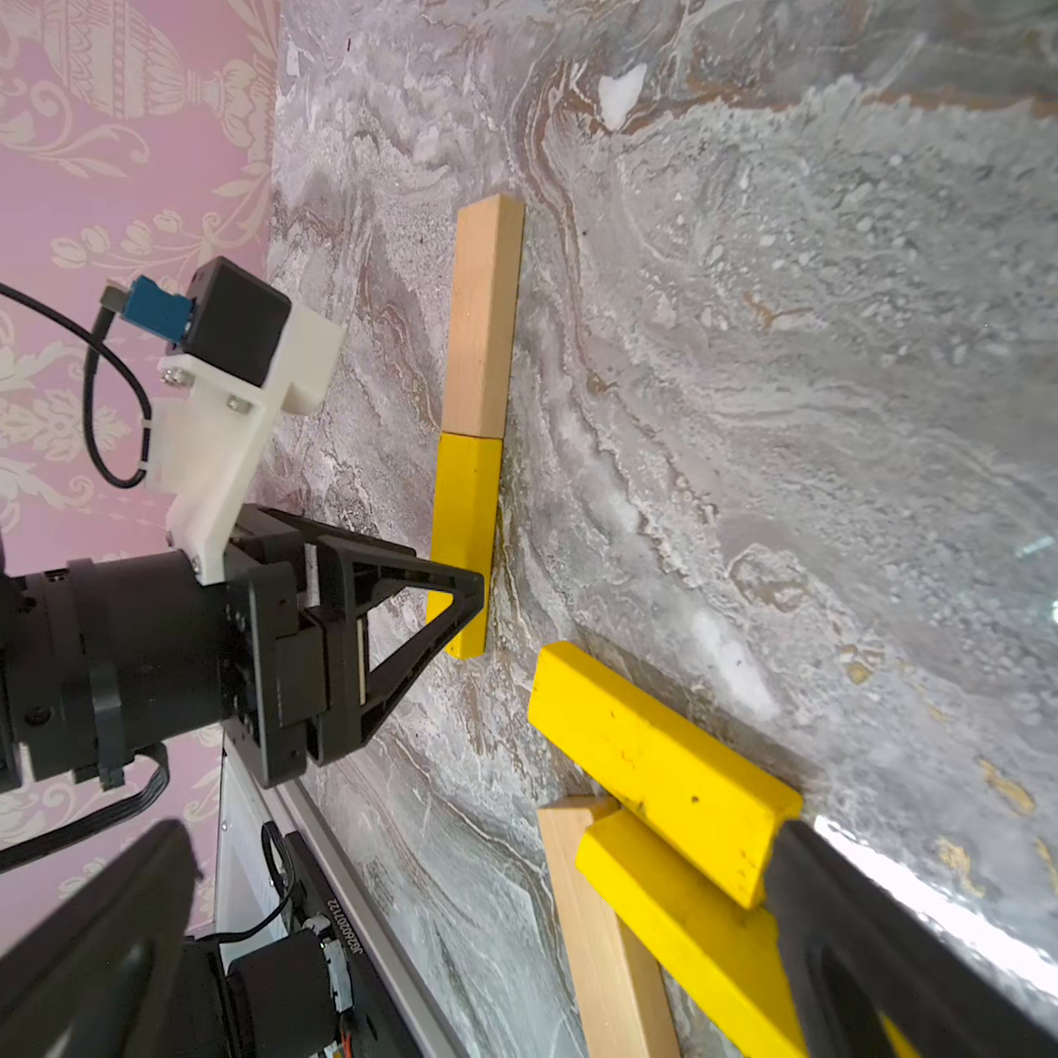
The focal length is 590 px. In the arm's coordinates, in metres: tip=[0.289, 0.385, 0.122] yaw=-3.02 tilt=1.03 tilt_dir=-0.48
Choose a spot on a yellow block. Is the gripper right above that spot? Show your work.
Yellow block: pixel (711, 802)
Where the gripper would land: (802, 734)
Gap right in the picture ≈ -0.017 m
Gap up in the picture ≈ -0.019 m
Picture right, in the arm's axes = (cos(yaw), sin(yaw)) = (cos(-3.02), sin(-3.02)) = (-0.993, -0.121)
Picture up, in the arm's axes = (-sin(yaw), cos(yaw)) = (0.121, -0.993)
Move = gap right × picture right + gap up × picture up = -0.017 × (-0.993, -0.121) + (-0.019) × (0.121, -0.993) = (0.015, 0.021) m
Goal = tip + move = (0.289, 0.385) + (0.015, 0.021) = (0.304, 0.406) m
Length of the move = √(0.015² + 0.021²) = 0.026 m
Lined up (within 0.02 m)? 0.026 ≥ 0.02, so no
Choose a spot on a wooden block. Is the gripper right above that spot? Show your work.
Wooden block: pixel (493, 222)
Where the gripper would land: (802, 734)
Gap right in the picture ≈ -0.106 m
Gap up in the picture ≈ 0.166 m
Picture right, in the arm's axes = (cos(yaw), sin(yaw)) = (cos(-3.02), sin(-3.02)) = (-0.993, -0.121)
Picture up, in the arm's axes = (-sin(yaw), cos(yaw)) = (0.121, -0.993)
Move = gap right × picture right + gap up × picture up = -0.106 × (-0.993, -0.121) + 0.166 × (0.121, -0.993) = (0.125, -0.152) m
Goal = tip + move = (0.289, 0.385) + (0.125, -0.152) = (0.414, 0.233) m
Length of the move = √(0.125² + (-0.152)²) = 0.197 m
Lined up (within 0.02 m)? 0.197 ≥ 0.02, so no
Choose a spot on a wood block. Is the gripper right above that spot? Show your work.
Wood block: pixel (711, 938)
Where the gripper would land: (802, 734)
Gap right in the picture ≈ -0.013 m
Gap up in the picture ≈ -0.049 m
Picture right, in the arm's axes = (cos(yaw), sin(yaw)) = (cos(-3.02), sin(-3.02)) = (-0.993, -0.121)
Picture up, in the arm's axes = (-sin(yaw), cos(yaw)) = (0.121, -0.993)
Move = gap right × picture right + gap up × picture up = -0.013 × (-0.993, -0.121) + (-0.049) × (0.121, -0.993) = (0.007, 0.050) m
Goal = tip + move = (0.289, 0.385) + (0.007, 0.050) = (0.296, 0.435) m
Length of the move = √(0.007² + 0.050²) = 0.050 m
Lined up (within 0.02 m)? 0.050 ≥ 0.02, so no
